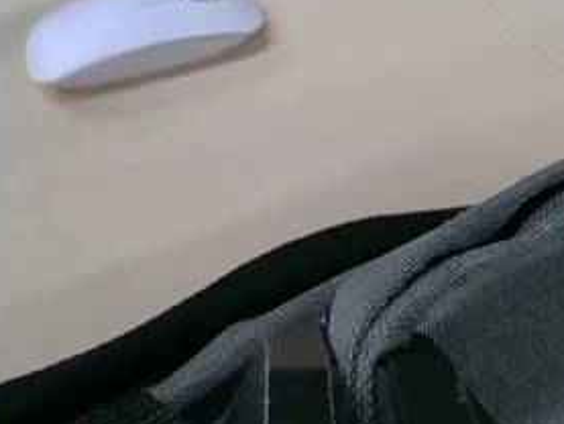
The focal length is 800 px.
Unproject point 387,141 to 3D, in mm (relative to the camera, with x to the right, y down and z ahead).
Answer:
(39, -26, 300)

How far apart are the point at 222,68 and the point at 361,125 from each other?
0.222 feet

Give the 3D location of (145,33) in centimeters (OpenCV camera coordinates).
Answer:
(-5.8, -7.5, 34.5)

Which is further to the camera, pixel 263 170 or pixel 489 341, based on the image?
pixel 263 170

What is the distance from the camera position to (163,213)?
0.921ft

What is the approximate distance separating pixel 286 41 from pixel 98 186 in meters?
0.109

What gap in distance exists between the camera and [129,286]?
0.258 m

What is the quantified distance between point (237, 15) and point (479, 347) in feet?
0.882

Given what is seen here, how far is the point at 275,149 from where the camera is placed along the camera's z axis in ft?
0.984

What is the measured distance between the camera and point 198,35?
344 millimetres

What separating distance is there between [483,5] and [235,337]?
0.922 feet

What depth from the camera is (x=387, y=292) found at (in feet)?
0.290

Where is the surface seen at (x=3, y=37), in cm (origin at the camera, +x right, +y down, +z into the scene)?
(-12.6, -7.8, 36.2)

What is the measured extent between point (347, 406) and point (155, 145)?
240mm

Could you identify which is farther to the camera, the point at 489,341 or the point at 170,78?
the point at 170,78

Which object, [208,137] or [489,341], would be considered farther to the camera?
[208,137]

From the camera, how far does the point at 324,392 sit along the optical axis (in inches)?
2.94

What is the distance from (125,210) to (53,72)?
0.291ft

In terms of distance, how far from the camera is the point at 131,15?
1.164ft

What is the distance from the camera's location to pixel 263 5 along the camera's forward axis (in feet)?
1.211

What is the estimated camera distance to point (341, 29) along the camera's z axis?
13.85 inches
